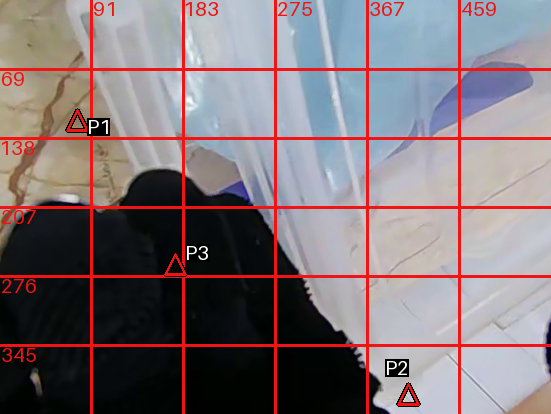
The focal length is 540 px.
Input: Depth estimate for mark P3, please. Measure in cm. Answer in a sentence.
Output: The camera is 9cm from mark P3.
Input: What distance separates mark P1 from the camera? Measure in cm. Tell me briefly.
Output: 20cm from the camera.
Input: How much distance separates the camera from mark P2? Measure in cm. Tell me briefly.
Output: Depth: 40cm.
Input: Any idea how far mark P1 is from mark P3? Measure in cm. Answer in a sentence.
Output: It's about 13cm.
